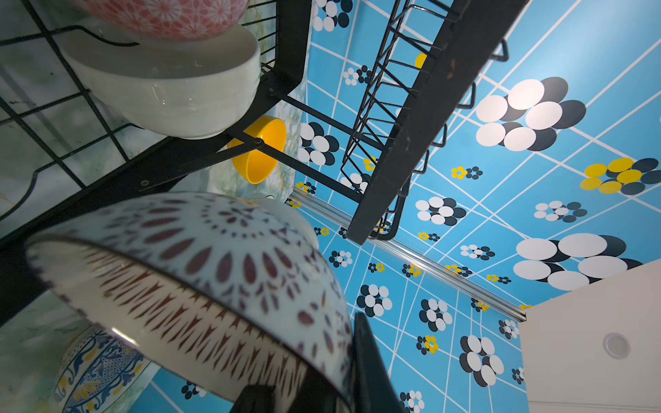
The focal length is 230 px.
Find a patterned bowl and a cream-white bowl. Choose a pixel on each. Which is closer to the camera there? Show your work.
Patterned bowl: at (184, 240), depth ≈ 5.7 cm
Cream-white bowl: at (182, 92), depth ≈ 13.9 cm
Comparison: 5.7 < 13.9
Closer: patterned bowl
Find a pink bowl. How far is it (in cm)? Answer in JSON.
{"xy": [159, 19], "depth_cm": 11.4}
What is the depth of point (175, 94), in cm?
13.8
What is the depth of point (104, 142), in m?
0.206
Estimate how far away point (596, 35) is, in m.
0.356
